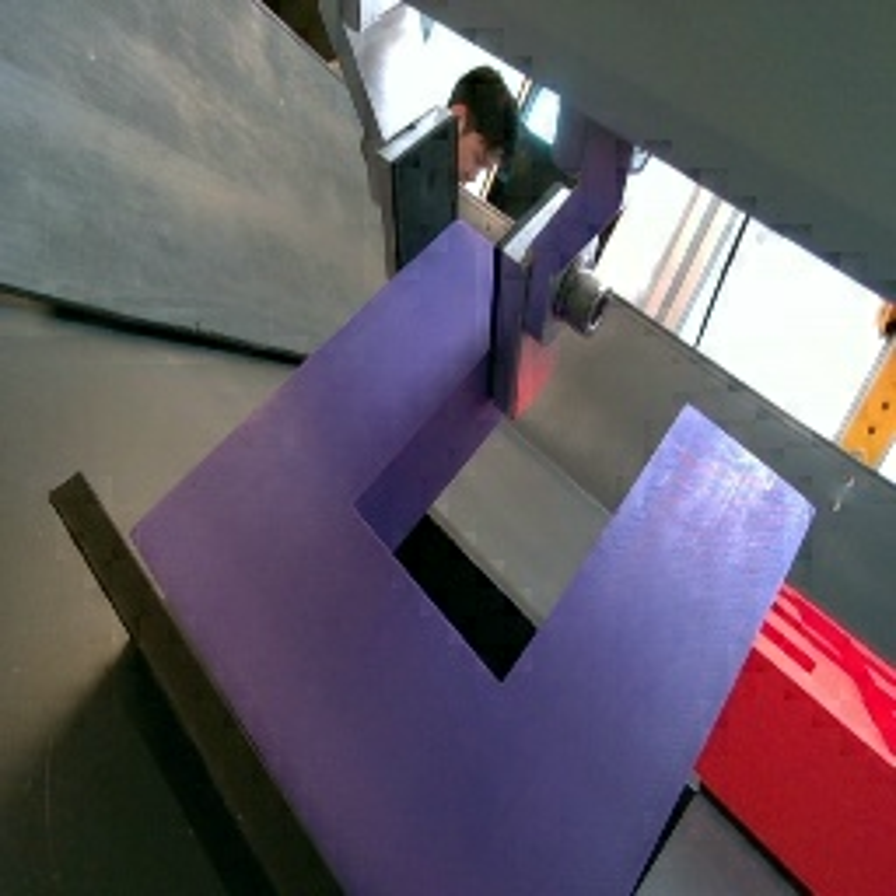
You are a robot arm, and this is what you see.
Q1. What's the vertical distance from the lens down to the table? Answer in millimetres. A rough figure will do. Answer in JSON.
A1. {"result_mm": 102}

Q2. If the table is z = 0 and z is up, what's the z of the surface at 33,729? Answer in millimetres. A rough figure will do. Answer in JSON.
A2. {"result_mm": 0}

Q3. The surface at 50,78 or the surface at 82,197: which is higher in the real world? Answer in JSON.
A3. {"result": "surface at 50,78"}

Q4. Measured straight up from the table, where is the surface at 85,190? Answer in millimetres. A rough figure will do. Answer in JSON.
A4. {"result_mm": 37}

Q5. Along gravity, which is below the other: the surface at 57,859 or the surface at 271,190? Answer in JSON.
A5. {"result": "surface at 57,859"}

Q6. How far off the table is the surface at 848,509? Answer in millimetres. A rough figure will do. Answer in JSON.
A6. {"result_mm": 113}

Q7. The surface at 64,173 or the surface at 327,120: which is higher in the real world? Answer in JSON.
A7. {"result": "surface at 327,120"}

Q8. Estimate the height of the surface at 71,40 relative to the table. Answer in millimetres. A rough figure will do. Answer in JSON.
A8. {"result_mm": 78}

